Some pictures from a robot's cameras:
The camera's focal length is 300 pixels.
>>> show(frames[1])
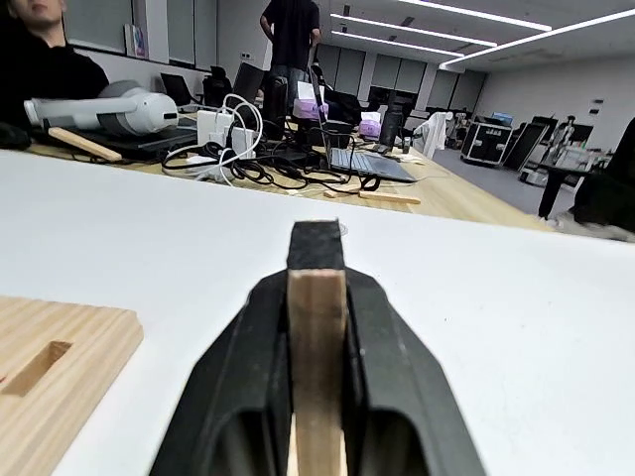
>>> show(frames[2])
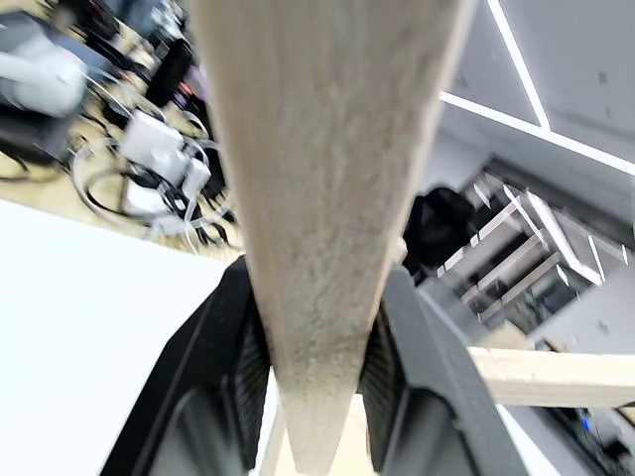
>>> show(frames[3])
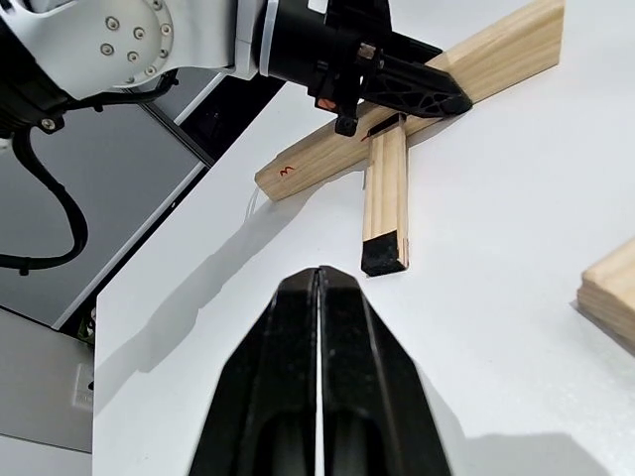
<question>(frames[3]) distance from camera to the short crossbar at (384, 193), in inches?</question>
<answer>8.0</answer>
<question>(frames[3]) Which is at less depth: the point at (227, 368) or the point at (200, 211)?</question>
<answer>point at (227, 368)</answer>
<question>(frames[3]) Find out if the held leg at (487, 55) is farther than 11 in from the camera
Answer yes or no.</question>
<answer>no</answer>
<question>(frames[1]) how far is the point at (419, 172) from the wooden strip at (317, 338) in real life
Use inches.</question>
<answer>35.4</answer>
